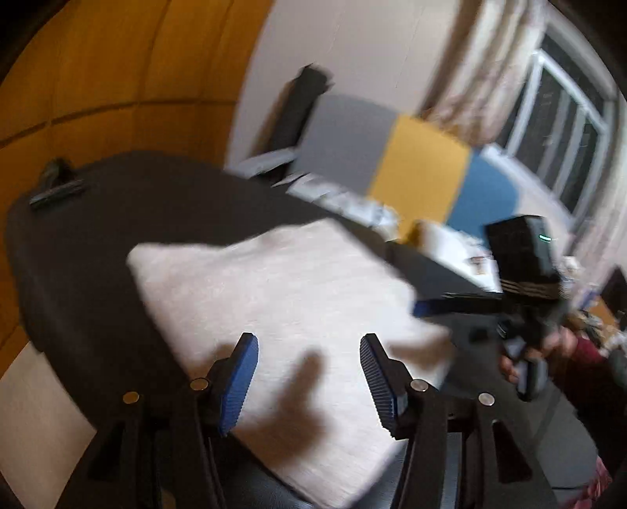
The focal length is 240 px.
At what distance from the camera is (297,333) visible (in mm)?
188

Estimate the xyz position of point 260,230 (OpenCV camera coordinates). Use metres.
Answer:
(-0.074, -0.066, 0.371)

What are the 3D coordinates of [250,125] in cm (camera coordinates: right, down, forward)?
(-34.6, -88.1, 122.2)

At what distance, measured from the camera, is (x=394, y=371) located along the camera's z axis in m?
0.08

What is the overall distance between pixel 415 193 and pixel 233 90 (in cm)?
110.3

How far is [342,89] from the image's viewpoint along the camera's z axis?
103.8 cm

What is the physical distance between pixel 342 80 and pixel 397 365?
1.45 metres

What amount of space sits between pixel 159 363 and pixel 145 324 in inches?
1.81

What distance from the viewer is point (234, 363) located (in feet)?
0.28

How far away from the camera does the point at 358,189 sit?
1.05 m

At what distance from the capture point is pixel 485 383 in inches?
9.51

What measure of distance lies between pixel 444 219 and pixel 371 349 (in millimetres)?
1127

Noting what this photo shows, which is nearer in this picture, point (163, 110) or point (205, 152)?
point (163, 110)

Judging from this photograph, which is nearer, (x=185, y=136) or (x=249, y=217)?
(x=249, y=217)

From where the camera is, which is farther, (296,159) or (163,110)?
(296,159)

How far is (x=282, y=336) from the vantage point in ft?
0.60

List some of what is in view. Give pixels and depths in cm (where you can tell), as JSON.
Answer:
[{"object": "white sweater", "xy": [274, 297], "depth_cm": 20.2}, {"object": "dark table", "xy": [101, 219]}]

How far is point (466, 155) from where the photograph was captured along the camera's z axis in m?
0.88
